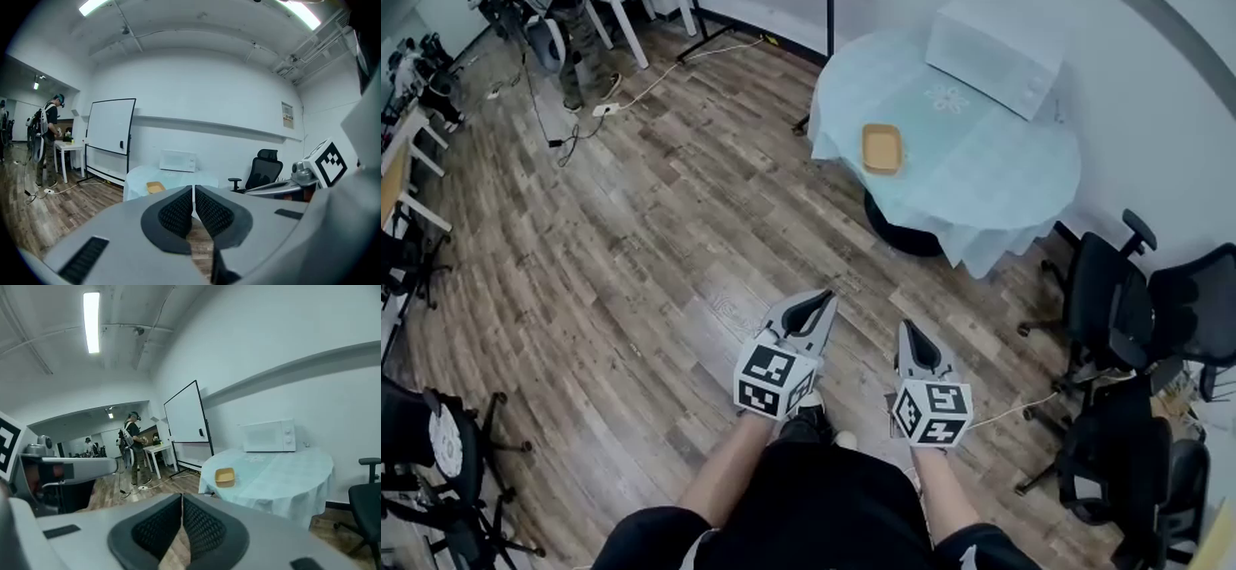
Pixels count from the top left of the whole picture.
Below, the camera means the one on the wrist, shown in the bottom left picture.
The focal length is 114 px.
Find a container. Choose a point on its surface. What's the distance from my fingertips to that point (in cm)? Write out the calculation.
Where the fingertips would meet: pixel (178, 492), depth ≈ 10.7 cm
Container: pixel (224, 478), depth ≈ 67.5 cm
Forward = object depth - fingertip depth = 67.5 - 10.7 = 56.8 cm
Right of the fingertips ≈ 25.7 cm
Down from the fingertips ≈ 18.9 cm
Straight-line distance = √(forward² + right² + down²) = √(56.8² + 25.7² + 18.9²) = 65.1 cm
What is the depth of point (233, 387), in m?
1.327
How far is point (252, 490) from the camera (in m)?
0.467
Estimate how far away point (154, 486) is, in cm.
232.6
